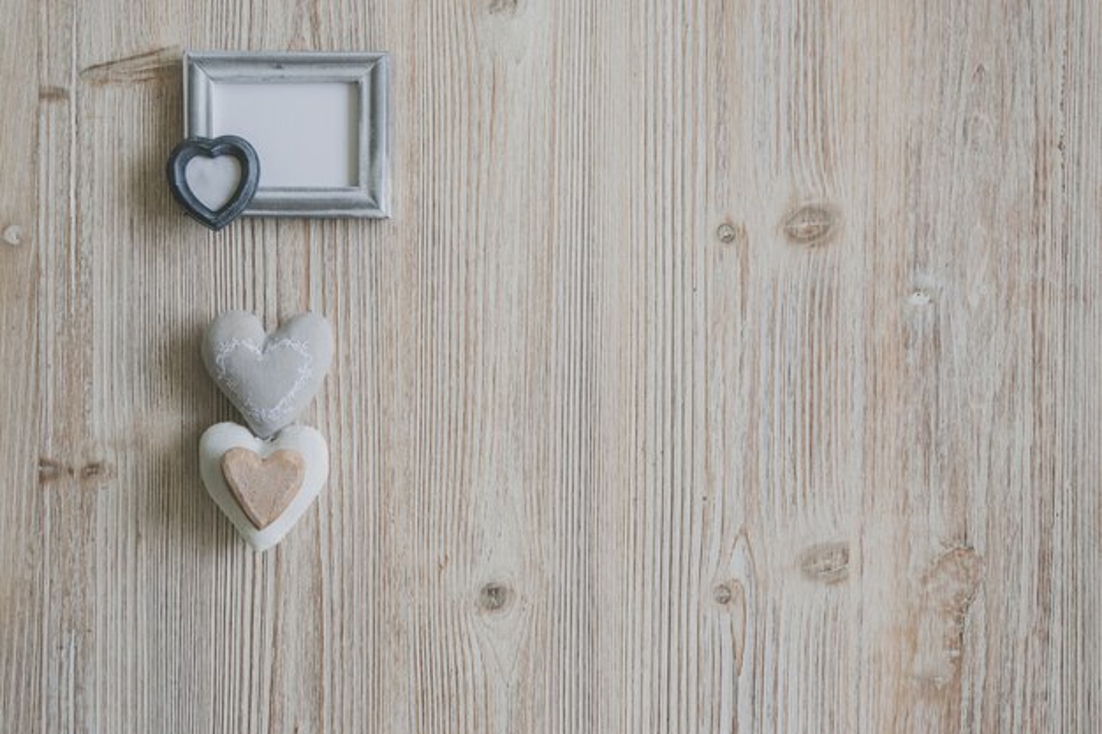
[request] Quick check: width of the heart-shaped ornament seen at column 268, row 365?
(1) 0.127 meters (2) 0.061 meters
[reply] 2
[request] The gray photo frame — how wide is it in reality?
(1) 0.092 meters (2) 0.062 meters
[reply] 1
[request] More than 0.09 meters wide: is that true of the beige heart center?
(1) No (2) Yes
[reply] 1
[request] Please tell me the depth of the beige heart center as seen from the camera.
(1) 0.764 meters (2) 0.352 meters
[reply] 1
